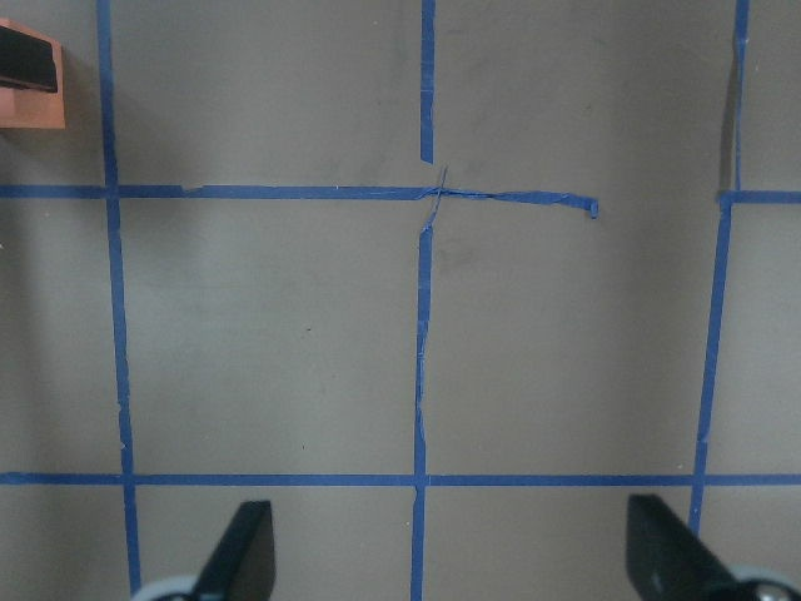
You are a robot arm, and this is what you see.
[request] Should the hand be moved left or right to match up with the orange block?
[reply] Left
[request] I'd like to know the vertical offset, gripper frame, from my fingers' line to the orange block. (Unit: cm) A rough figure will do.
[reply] 17 centimeters up
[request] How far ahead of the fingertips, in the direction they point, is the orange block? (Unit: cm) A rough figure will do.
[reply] 27 centimeters
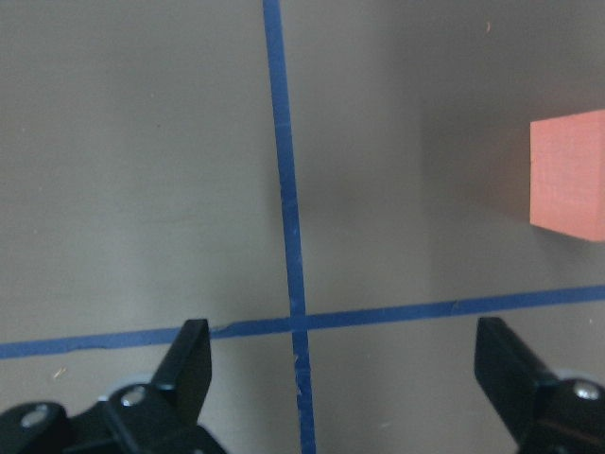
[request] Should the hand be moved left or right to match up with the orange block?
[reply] Right
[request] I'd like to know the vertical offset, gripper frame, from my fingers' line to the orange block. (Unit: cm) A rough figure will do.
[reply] 6 centimeters up
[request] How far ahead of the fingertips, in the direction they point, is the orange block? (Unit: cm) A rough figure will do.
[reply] 9 centimeters
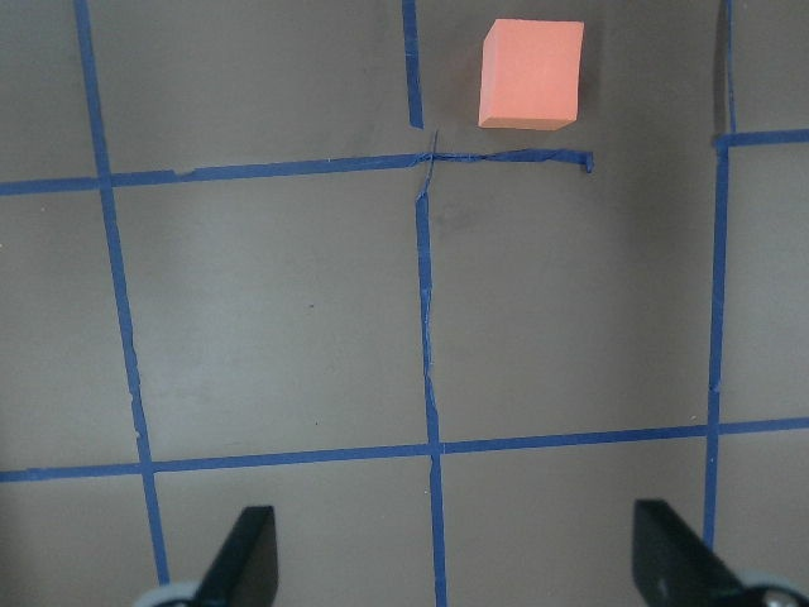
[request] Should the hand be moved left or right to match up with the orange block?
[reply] Right
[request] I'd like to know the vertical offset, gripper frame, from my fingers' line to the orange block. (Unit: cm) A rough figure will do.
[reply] 20 centimeters up
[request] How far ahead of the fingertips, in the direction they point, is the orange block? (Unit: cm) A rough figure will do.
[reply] 25 centimeters
